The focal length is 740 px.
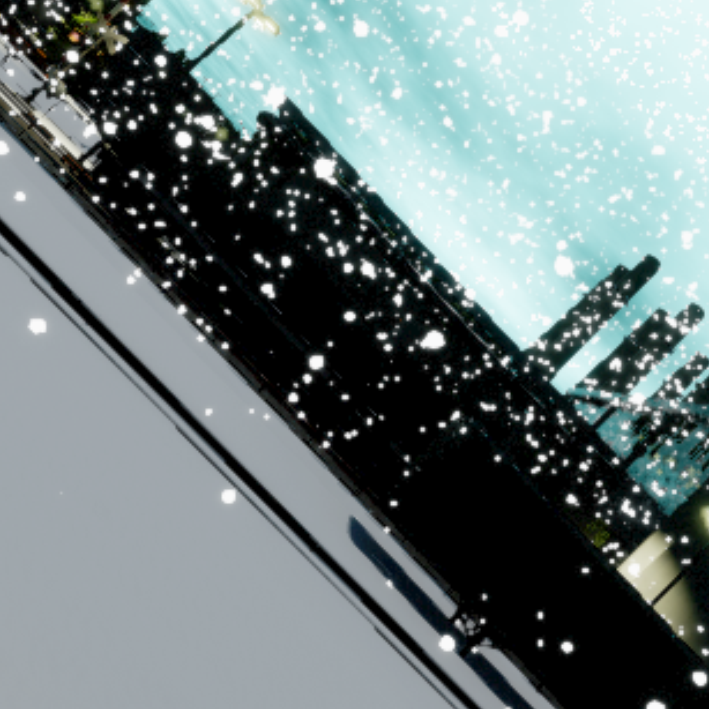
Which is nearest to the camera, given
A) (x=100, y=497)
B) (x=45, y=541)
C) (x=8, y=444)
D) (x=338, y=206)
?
(x=45, y=541)

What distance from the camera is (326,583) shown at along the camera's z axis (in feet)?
41.8

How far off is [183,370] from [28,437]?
7656 millimetres

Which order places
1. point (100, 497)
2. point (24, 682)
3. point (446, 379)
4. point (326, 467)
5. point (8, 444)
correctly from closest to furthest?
1. point (24, 682)
2. point (8, 444)
3. point (100, 497)
4. point (326, 467)
5. point (446, 379)

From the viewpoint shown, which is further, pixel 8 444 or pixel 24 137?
pixel 24 137

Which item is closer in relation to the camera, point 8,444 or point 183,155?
point 8,444

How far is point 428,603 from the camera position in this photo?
1771 centimetres

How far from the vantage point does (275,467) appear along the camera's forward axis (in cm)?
1539

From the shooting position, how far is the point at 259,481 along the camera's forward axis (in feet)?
43.1

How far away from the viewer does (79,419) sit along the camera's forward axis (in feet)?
30.5

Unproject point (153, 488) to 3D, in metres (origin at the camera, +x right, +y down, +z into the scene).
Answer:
(-2.45, 1.65, 9.49)

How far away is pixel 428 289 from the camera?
4409cm

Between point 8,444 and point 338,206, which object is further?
point 338,206

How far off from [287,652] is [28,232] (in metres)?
8.95

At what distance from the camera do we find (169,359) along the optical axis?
15140 mm

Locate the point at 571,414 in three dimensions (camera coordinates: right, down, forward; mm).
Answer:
(13555, 3699, 44758)

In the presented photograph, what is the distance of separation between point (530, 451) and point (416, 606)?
22.6 meters

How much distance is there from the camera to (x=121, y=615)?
6475 mm

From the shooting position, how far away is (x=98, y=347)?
1251 centimetres

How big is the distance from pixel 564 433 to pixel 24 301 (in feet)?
124

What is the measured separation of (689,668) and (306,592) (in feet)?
31.8

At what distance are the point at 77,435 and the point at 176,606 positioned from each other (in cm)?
251

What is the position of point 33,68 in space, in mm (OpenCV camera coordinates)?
(-26064, -23602, 62885)
